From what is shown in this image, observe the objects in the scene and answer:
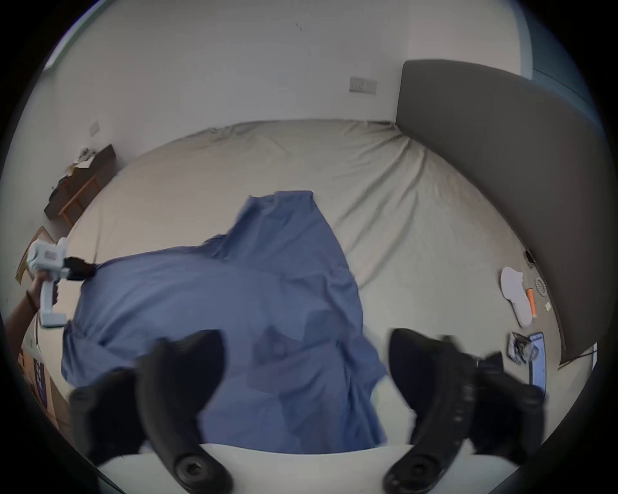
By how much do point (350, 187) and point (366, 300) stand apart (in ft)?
0.920

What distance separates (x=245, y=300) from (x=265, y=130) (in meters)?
0.884

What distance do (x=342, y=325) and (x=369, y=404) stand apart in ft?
0.343

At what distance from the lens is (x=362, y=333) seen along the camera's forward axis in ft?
0.686

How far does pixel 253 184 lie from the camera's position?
433mm

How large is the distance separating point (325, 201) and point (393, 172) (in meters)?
0.269

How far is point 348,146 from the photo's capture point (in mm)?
617

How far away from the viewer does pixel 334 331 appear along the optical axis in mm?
204

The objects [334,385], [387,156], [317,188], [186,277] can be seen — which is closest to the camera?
[334,385]

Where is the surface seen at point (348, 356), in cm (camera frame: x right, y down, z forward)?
(4.6, 12.8, 18.8)

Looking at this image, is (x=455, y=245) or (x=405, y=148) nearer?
(x=455, y=245)

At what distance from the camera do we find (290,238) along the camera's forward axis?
0.986ft

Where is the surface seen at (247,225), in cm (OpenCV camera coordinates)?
(-11.2, -4.0, 31.6)

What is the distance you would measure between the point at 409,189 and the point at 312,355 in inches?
17.60

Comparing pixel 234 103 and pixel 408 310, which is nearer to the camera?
pixel 408 310

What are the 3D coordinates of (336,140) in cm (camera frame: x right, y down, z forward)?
(11.1, -44.3, 66.6)

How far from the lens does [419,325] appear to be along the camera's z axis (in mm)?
210

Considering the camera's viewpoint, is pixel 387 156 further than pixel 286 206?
Yes

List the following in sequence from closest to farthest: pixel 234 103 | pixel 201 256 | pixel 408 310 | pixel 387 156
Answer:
pixel 408 310
pixel 201 256
pixel 387 156
pixel 234 103

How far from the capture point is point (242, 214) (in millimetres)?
325

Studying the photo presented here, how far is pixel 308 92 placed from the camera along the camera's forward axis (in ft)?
2.776

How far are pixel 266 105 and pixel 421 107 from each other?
89.5cm

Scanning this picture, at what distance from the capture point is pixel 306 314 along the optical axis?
21.6 centimetres
